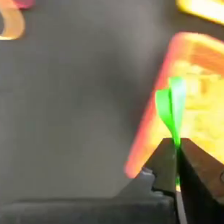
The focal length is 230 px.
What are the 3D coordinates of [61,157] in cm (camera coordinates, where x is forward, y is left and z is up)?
(22.9, 4.6, -4.2)

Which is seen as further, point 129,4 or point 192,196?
point 129,4

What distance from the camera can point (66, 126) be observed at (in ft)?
0.732

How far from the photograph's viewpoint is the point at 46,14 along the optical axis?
8.09 inches

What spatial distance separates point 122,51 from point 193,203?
160 millimetres

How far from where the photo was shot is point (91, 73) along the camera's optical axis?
0.214 meters

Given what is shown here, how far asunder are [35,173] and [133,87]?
121 millimetres

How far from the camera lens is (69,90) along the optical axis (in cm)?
21.7

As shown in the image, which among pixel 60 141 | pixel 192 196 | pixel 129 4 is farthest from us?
pixel 60 141

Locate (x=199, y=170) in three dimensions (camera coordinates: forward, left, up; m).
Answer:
(0.070, -0.027, -0.018)

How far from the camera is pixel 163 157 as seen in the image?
81mm

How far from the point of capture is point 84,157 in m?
0.228

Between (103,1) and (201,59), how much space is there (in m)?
0.096

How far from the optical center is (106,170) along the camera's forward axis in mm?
230

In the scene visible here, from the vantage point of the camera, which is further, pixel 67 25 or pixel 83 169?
pixel 83 169

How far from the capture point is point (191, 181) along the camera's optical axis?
0.244ft

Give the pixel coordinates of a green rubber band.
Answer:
(171,110)

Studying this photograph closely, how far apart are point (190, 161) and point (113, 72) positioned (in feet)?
0.485
